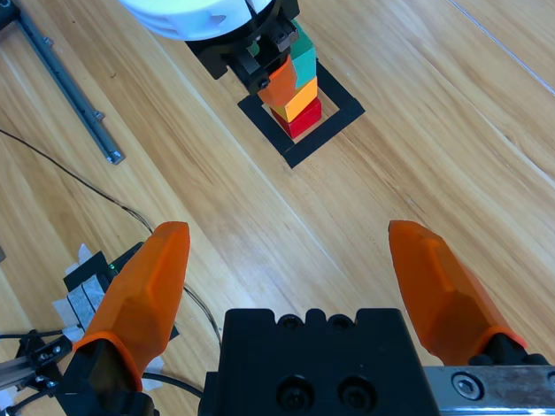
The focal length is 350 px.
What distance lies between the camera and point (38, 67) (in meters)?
0.449

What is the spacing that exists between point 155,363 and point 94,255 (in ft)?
0.459

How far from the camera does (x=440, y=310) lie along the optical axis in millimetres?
105

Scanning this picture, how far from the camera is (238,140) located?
394mm

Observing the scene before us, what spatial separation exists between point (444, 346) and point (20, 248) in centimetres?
46.9

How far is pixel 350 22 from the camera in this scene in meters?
0.401

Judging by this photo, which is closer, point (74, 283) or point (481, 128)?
point (481, 128)

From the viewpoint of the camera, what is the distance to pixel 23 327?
0.390 m

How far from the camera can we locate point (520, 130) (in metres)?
0.353

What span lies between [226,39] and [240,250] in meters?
0.229

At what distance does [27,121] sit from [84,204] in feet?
0.467

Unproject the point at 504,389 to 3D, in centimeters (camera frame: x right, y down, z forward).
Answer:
(4.8, 3.8, 7.2)

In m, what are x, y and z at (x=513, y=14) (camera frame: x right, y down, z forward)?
(0.255, -0.208, 0.375)

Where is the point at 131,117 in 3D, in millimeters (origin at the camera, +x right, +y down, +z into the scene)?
(-176, -110, 418)

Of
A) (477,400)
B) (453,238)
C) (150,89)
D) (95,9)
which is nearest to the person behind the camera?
(477,400)

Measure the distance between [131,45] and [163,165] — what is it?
0.551 feet

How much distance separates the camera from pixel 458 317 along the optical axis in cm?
10.0

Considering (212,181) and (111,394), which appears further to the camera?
(212,181)

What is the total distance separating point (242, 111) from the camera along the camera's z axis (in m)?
0.400

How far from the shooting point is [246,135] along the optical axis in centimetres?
39.4

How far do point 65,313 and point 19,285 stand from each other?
0.229 feet

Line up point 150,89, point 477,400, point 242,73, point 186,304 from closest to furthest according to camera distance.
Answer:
point 477,400 → point 242,73 → point 186,304 → point 150,89

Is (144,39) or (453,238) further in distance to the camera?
(144,39)
